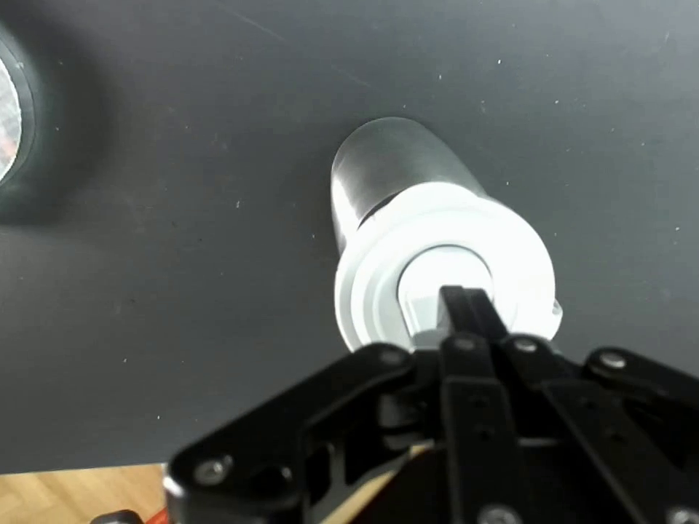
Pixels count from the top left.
| pale round lid position in the image | (443, 219) |
